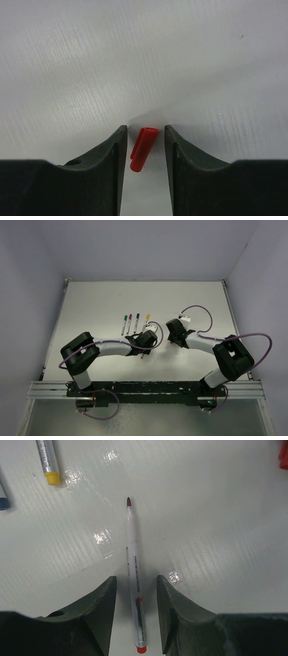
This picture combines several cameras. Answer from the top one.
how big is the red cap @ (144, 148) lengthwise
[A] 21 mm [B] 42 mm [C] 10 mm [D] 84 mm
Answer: B
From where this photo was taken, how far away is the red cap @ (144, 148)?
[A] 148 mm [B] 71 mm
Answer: A
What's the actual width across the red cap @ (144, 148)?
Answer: 14 mm
